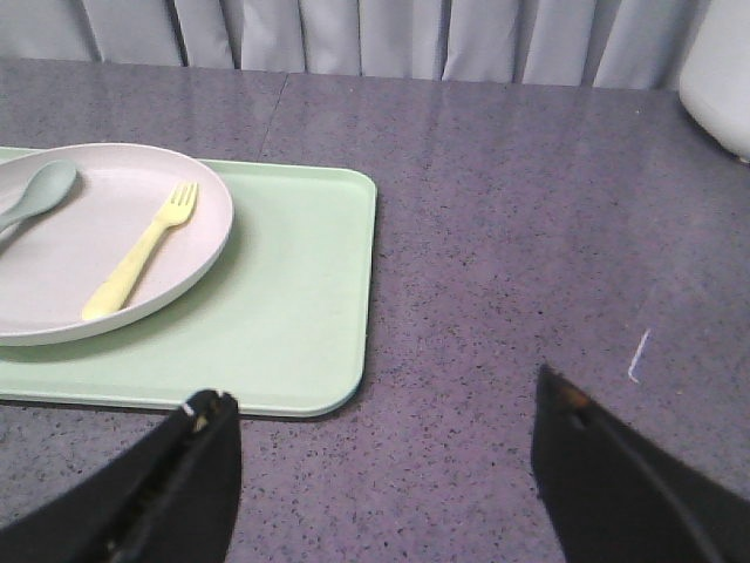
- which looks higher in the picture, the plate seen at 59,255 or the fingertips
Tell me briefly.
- In the picture, the plate seen at 59,255 appears higher than the fingertips.
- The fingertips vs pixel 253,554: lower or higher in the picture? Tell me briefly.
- In the picture, the fingertips appear higher than pixel 253,554.
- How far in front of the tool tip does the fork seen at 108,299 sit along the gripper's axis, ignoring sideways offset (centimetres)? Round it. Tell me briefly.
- Looks like 26 cm.
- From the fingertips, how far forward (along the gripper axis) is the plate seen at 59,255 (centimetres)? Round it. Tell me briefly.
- I'd say 31 cm.
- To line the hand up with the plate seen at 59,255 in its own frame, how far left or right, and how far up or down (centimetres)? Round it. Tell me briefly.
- Shift 24 cm left and 7 cm down.
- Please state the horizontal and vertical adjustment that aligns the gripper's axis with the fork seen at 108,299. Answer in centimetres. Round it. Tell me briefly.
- Move the gripper 18 cm left and 8 cm down.
